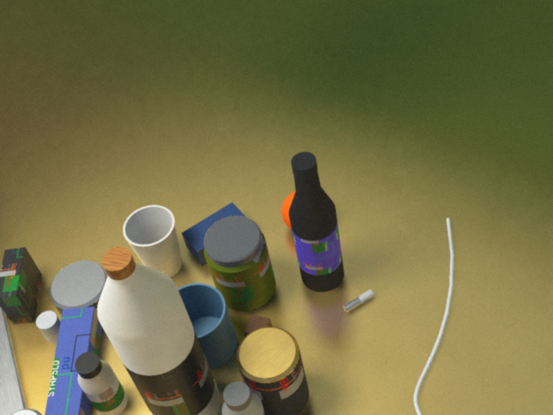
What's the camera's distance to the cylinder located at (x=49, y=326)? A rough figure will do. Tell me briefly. Around 111 cm.
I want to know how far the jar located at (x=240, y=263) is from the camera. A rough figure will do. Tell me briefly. Maybe 104 cm.
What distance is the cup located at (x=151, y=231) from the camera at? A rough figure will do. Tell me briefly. Somewhere near 118 cm.
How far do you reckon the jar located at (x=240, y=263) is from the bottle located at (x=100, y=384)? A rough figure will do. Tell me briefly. Estimated: 23 cm.
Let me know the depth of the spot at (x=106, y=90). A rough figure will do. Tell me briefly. Depth: 147 cm.
